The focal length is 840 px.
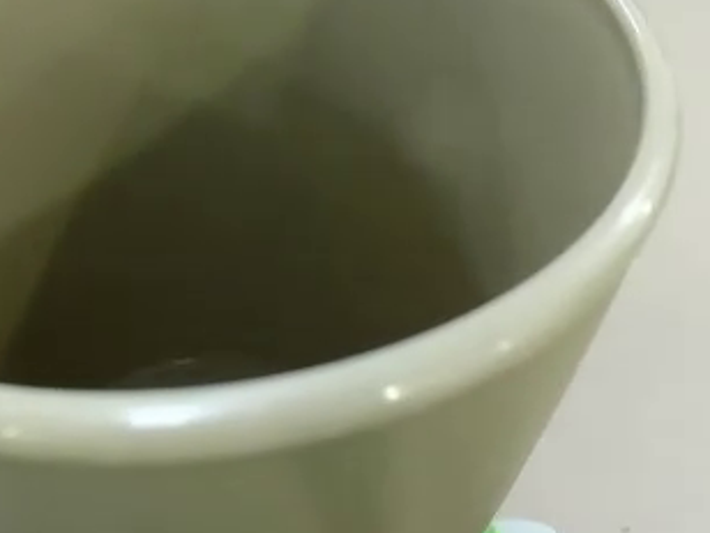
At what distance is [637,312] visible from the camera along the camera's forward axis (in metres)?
0.262

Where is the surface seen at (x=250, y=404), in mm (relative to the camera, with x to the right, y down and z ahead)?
(-6, 8, 48)

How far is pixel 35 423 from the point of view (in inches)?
1.80

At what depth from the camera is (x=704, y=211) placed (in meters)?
0.297

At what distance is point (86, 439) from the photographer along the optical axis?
46 mm

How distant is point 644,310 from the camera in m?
0.262

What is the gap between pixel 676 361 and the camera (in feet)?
0.812

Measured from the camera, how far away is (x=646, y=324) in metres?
0.258

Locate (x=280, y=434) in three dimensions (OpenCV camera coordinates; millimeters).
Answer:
(-4, 10, 48)

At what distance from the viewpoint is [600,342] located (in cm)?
25.2

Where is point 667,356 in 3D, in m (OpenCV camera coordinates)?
(0.098, 0.029, 0.249)

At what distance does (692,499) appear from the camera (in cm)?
21.4
